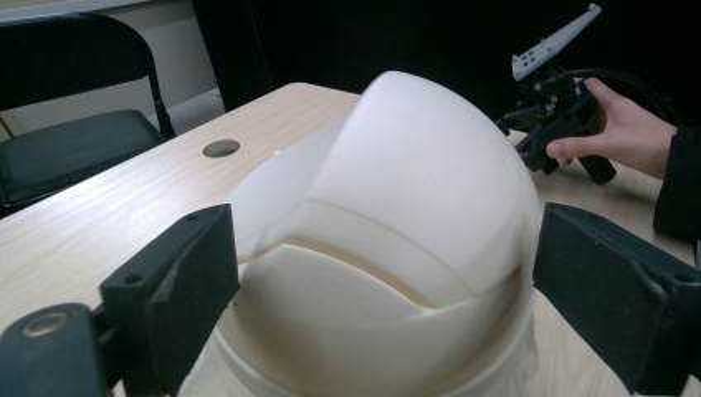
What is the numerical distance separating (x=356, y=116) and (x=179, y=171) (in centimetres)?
41.3

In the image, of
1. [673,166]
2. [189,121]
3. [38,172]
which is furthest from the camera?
[189,121]

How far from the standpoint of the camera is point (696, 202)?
301 millimetres

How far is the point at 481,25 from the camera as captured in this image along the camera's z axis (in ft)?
3.54

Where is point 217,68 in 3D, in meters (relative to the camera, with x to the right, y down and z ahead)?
(-0.545, -0.532, 1.461)

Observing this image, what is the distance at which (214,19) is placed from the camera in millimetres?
1367

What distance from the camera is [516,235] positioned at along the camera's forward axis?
90 mm

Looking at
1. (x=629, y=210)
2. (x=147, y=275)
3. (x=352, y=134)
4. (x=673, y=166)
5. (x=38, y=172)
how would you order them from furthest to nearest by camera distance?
(x=38, y=172) → (x=629, y=210) → (x=673, y=166) → (x=352, y=134) → (x=147, y=275)

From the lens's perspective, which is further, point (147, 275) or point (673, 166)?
point (673, 166)

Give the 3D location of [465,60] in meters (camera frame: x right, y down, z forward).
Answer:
(0.373, -0.451, 1.165)

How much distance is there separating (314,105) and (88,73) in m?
0.59

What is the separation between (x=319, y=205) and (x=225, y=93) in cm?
160.0

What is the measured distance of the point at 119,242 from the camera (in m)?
0.35

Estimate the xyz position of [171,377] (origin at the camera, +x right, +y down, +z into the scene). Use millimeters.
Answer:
(-33, 33, 66)

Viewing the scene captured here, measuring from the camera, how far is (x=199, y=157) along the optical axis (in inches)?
18.68

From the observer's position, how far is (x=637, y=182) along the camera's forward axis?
0.40 m

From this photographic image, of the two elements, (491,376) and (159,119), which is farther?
(159,119)

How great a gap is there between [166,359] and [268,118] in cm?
53.2

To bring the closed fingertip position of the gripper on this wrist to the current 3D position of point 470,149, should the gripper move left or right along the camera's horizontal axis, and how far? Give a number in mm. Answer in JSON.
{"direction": "right", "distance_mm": 26}

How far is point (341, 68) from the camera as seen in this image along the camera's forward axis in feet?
4.88

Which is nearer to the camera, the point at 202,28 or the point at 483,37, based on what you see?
the point at 483,37

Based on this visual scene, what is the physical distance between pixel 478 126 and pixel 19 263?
0.42 m

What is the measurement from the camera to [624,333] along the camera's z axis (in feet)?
0.22

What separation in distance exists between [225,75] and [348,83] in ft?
1.69

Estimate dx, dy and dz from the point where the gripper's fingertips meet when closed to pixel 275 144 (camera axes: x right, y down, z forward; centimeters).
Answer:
(-11.4, -8.2, 38.3)

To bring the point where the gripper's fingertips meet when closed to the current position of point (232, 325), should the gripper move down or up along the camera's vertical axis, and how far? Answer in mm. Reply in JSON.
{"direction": "down", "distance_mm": 27}

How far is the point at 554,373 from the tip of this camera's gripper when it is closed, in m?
0.21
